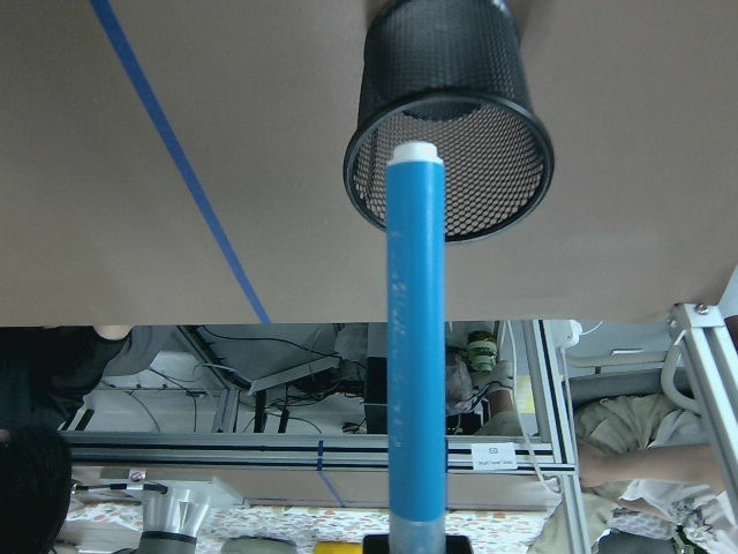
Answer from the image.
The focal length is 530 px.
- Between point (61,114) and point (416,443), which is nearer the lens? Return JSON.
- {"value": "point (416,443)"}
- Between point (300,507) and point (241,140), which is nearer the lens? Return JSON.
- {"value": "point (241,140)"}
- Between point (483,491) and point (270,522), which is nearer the lens? Return JSON.
- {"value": "point (483,491)"}
- So how far away from us is point (614,395) in this picture, in meters? Return JSON.
- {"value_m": 1.560}
- Compute the norm of the vector from point (61,114) to point (614,395). I need it in meters. Return JSON.
- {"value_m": 1.595}
